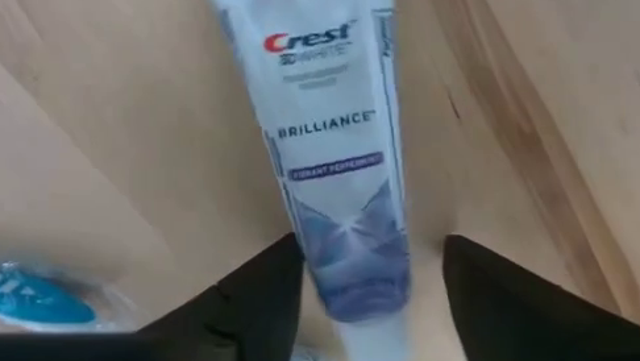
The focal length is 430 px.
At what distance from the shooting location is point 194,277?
119 millimetres

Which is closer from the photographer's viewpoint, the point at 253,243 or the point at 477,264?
the point at 477,264

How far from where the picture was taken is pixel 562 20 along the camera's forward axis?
0.300 ft

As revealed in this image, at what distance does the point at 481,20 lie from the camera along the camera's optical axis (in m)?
0.09

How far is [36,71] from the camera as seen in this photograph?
0.320ft

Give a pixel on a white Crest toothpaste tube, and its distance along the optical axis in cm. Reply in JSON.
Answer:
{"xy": [325, 135], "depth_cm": 7.7}

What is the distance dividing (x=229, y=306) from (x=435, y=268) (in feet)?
0.22

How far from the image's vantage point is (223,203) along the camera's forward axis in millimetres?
110

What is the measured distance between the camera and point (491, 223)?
4.38 inches

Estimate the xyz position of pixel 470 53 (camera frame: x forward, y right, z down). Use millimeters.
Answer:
(94, 34, -29)

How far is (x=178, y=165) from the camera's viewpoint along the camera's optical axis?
4.17 inches

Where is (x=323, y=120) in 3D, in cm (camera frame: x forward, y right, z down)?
(7.6, 0.1, -1.1)

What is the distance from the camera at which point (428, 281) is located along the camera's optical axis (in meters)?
0.12

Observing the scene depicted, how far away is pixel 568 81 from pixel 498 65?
0.057 ft

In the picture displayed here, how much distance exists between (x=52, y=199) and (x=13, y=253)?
2.1cm

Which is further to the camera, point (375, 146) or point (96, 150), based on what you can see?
point (96, 150)
